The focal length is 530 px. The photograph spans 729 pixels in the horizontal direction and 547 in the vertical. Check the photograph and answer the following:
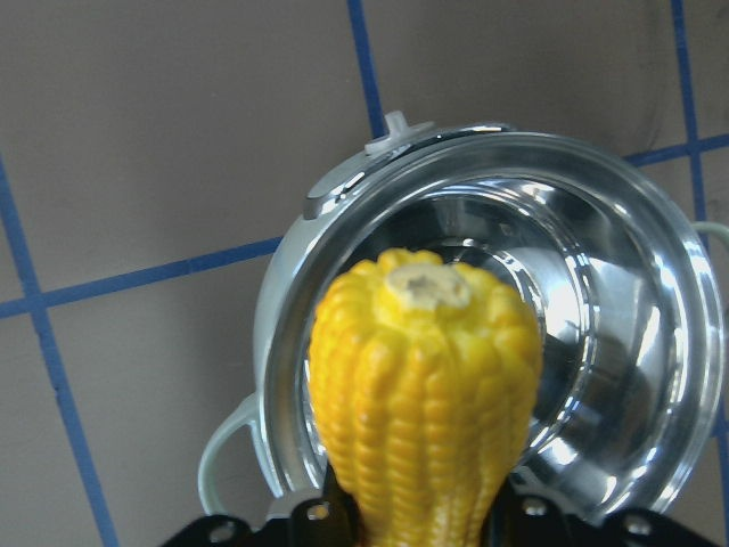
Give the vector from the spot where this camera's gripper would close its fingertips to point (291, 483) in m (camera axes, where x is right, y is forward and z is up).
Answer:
(-0.048, 0.079, -0.038)

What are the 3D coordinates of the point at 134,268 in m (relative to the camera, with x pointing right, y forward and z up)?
(-0.152, 0.341, 0.003)

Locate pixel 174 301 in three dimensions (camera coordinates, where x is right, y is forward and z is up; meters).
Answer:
(-0.128, 0.347, -0.019)

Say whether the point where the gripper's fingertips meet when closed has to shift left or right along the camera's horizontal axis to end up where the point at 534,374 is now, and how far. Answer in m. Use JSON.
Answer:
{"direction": "right", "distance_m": 0.021}

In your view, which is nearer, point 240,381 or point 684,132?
point 240,381

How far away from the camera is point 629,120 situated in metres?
0.391

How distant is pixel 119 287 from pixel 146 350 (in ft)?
0.147

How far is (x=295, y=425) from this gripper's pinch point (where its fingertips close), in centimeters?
9.4

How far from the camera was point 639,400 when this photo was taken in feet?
0.994

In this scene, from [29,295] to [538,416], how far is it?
1.099 ft

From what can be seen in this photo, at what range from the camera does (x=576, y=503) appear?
0.301 m

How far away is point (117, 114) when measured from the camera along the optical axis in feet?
1.077

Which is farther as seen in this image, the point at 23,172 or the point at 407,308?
the point at 23,172

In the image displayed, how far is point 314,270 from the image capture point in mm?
232

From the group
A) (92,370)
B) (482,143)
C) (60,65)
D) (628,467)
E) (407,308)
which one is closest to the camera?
(407,308)

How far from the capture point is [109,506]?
0.356 m

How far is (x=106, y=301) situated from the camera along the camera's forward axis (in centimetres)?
34.0

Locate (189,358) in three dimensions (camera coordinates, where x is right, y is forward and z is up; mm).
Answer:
(-121, 354, -58)

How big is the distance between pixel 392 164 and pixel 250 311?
6.63 inches

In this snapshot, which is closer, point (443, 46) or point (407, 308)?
point (407, 308)

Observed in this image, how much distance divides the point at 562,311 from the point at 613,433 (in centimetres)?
7.9

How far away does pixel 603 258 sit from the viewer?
1.013 feet

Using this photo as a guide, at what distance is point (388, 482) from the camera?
10.8 cm

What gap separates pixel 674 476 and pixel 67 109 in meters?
0.408

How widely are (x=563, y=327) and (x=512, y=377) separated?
0.263m

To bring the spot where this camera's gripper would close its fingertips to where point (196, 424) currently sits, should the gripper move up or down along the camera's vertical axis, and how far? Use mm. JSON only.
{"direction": "down", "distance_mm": 45}

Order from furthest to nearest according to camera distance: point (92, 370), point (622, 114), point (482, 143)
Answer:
point (622, 114), point (92, 370), point (482, 143)
